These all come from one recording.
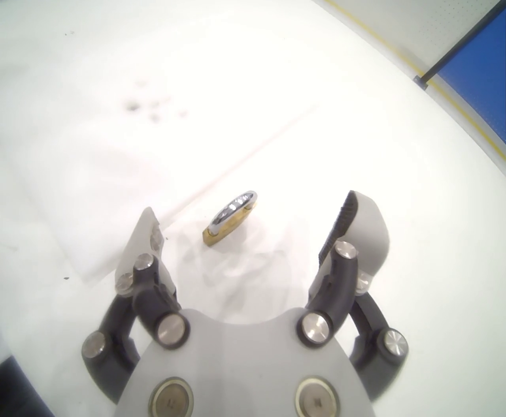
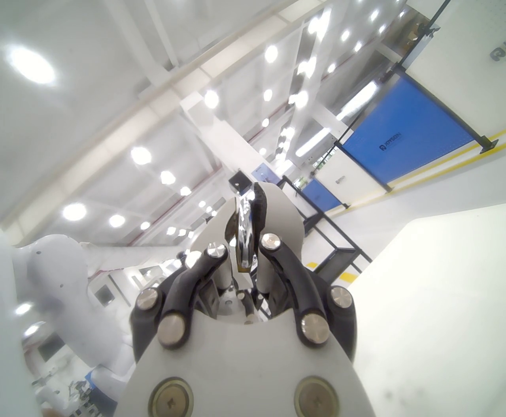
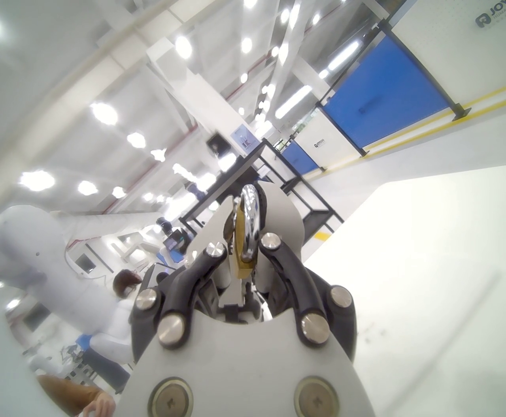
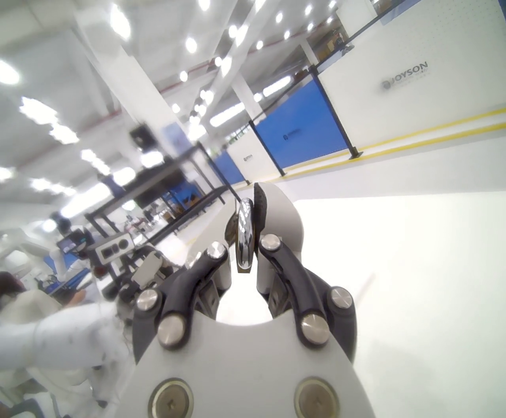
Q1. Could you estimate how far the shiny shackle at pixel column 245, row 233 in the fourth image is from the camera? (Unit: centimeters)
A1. 10.7 cm

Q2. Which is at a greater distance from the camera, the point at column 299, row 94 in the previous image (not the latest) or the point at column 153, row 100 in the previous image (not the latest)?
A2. the point at column 299, row 94 in the previous image (not the latest)

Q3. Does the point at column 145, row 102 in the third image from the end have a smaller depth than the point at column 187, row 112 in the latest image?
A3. yes

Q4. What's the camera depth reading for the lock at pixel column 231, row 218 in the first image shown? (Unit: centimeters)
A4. 13.4 cm

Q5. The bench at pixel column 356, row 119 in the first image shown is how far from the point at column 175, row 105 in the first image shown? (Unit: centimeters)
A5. 22.4 cm

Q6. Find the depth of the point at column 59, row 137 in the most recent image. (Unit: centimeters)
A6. 303.1 cm

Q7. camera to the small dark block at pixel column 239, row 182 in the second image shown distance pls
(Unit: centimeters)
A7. 224.8 cm

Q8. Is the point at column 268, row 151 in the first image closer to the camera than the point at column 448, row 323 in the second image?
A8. yes

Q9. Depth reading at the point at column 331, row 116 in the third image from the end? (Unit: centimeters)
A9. 456.9 cm

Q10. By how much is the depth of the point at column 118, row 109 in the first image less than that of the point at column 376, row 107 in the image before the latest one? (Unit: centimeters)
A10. 213.1 cm

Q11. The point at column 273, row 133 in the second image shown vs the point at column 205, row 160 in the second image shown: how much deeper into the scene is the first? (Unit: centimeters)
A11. 78.0 cm

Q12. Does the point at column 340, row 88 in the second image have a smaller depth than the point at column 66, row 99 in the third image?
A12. no

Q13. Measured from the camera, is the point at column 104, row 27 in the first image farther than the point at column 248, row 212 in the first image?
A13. yes

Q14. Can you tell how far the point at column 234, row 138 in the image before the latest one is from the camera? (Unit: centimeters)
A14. 228.1 cm

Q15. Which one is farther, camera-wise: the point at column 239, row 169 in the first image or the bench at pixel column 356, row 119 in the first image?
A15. the bench at pixel column 356, row 119 in the first image

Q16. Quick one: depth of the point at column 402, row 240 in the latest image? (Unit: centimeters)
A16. 34.0 cm

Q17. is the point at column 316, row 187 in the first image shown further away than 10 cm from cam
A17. yes

